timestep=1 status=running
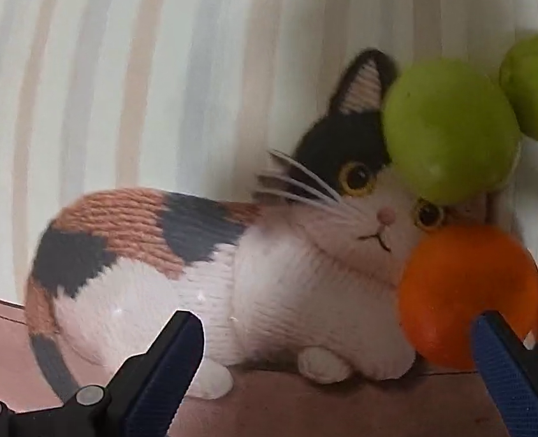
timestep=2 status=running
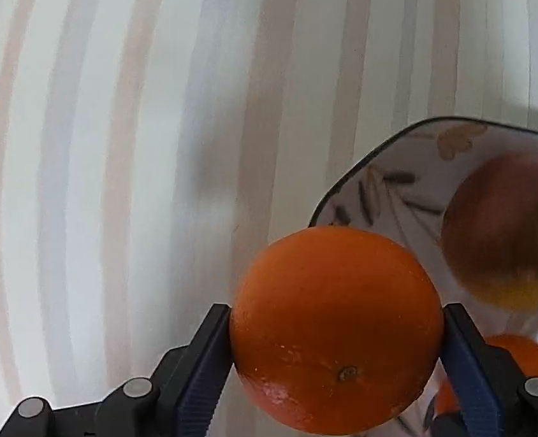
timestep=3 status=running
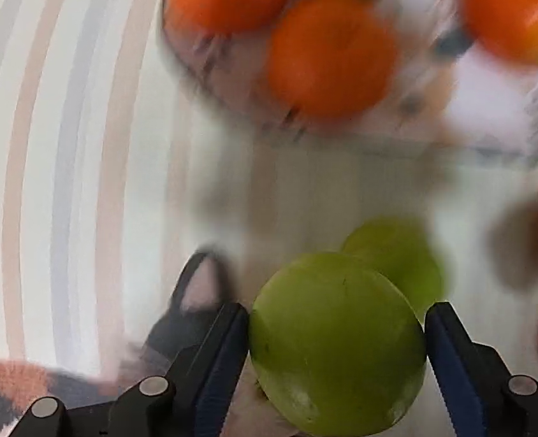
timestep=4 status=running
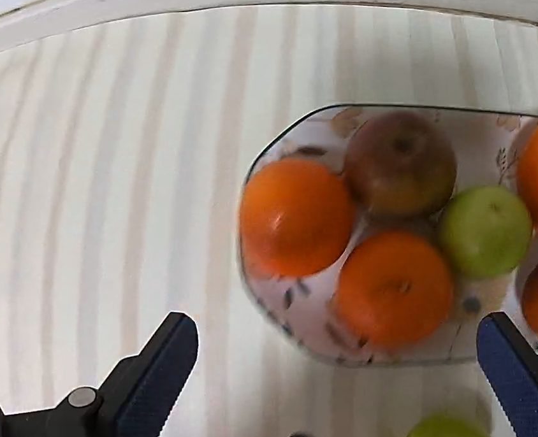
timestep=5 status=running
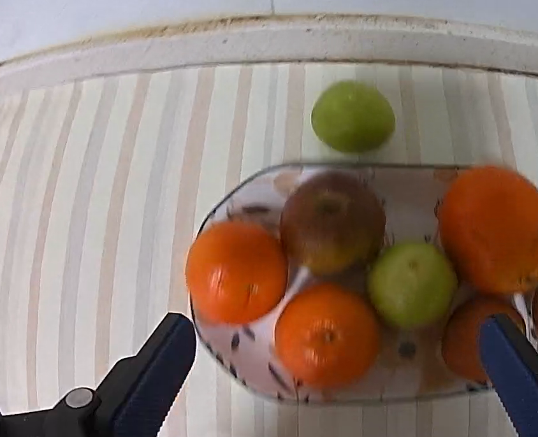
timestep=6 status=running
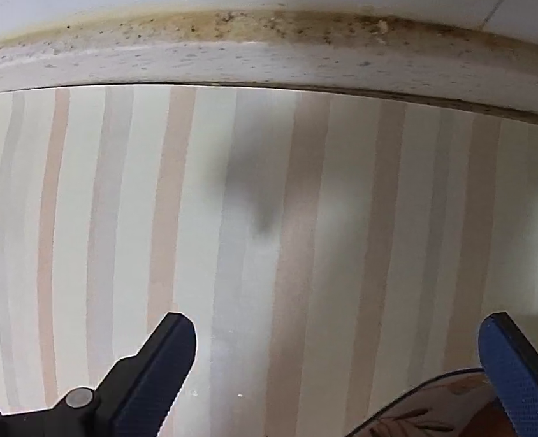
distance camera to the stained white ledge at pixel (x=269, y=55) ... 5.8 inches.
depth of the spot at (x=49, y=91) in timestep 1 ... 7.7 inches.
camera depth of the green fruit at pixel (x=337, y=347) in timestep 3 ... 3.9 inches.
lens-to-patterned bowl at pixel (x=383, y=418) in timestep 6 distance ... 5.5 inches.
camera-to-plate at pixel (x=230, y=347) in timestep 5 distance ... 9.6 inches.
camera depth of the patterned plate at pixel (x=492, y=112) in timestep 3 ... 8.5 inches.
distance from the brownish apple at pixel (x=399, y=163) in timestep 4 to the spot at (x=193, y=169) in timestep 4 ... 5.7 inches.
